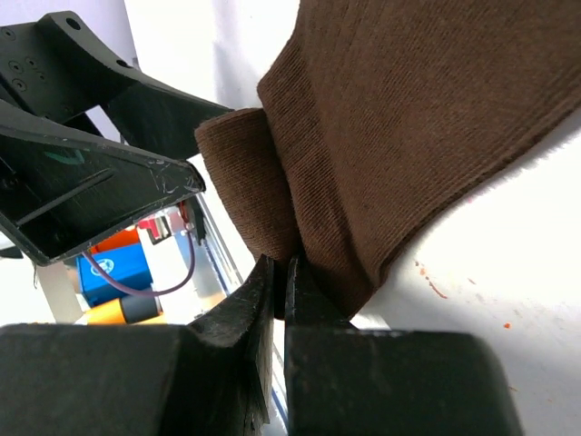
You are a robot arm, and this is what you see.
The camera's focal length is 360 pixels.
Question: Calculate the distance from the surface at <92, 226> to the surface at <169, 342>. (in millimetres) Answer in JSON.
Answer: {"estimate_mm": 159}

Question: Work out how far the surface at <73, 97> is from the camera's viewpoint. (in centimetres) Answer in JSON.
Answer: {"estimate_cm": 20.3}

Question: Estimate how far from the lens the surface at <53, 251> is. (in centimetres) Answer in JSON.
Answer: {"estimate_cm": 16.4}

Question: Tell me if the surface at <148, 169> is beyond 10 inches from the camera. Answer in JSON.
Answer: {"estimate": false}

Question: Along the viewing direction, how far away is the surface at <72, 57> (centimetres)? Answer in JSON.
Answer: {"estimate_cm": 19.9}

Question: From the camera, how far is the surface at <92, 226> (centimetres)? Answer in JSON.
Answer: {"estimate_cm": 16.7}

